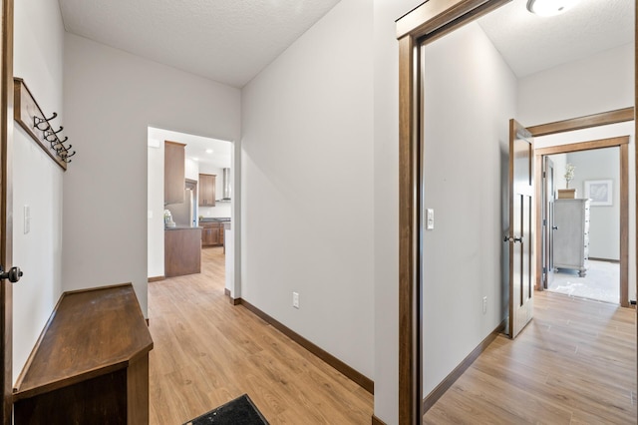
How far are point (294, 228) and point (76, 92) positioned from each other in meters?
2.28

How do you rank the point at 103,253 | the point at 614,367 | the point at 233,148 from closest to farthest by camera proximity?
the point at 614,367
the point at 103,253
the point at 233,148

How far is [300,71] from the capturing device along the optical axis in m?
2.41

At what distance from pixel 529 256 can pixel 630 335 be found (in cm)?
94

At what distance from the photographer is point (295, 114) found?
2.46m

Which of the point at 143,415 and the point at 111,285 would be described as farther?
the point at 111,285

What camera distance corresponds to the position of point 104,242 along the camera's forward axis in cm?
253

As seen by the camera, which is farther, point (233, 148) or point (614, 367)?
point (233, 148)

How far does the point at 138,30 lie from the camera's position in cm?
232

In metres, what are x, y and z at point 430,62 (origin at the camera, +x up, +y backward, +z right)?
(0.89, -1.59, 0.66)

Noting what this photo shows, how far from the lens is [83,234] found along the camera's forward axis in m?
2.42

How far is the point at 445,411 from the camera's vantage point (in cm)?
158

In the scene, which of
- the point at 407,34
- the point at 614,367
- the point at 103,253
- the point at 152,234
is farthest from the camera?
the point at 152,234

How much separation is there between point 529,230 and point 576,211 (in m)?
2.16

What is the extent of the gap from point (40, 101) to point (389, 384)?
2418mm

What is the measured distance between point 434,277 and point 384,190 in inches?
25.3

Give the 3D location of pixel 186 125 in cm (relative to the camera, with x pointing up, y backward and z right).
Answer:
(97, -298, -146)

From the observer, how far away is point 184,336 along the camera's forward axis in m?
2.52

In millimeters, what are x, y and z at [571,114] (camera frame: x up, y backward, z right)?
(832, -2279, 2141)

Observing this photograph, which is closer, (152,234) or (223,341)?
(223,341)

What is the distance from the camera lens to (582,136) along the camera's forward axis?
9.70 feet

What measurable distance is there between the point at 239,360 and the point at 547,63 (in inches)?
143

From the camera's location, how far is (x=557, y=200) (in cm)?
412
